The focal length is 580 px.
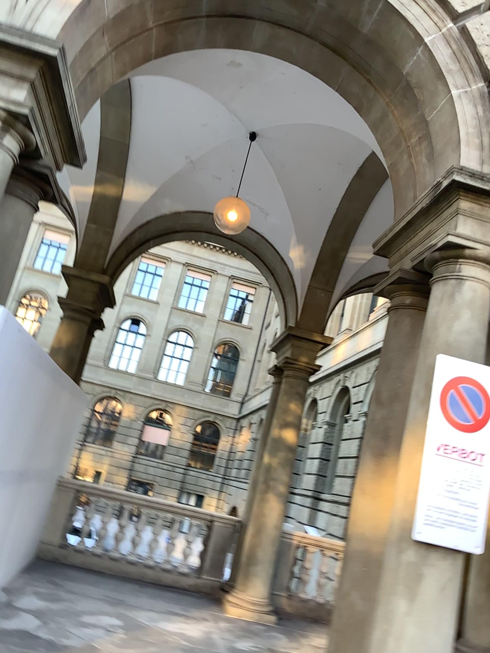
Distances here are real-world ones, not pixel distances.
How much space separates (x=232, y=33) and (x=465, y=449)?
352 centimetres

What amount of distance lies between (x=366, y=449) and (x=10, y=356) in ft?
8.13

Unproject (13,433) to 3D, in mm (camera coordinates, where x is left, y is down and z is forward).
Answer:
(1790, 825, 4525)

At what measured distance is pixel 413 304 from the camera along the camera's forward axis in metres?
3.98

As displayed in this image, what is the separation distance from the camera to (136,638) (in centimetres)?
476

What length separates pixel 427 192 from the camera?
382 centimetres

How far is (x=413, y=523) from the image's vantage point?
3.07 meters

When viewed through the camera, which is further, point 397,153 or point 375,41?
point 397,153

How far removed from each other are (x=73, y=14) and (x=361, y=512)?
11.7 ft

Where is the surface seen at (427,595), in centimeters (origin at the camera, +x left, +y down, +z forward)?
(-94, 138, 301)

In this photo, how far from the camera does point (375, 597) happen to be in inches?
124

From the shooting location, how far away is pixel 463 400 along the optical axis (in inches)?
128

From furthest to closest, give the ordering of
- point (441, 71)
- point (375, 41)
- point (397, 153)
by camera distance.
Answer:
point (397, 153) > point (375, 41) > point (441, 71)

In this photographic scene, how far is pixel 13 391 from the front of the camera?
422 cm

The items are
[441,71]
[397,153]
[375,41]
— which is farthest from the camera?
[397,153]

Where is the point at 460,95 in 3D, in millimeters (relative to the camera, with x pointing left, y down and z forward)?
(-1389, -1487, 3742)

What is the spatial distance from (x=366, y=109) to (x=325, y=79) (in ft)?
1.47

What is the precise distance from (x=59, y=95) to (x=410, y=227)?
8.12 feet

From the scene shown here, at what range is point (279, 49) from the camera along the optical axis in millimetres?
4746

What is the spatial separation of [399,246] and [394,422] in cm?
121

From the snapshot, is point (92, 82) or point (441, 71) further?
point (92, 82)

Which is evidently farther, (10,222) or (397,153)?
(397,153)

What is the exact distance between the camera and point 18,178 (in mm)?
3761
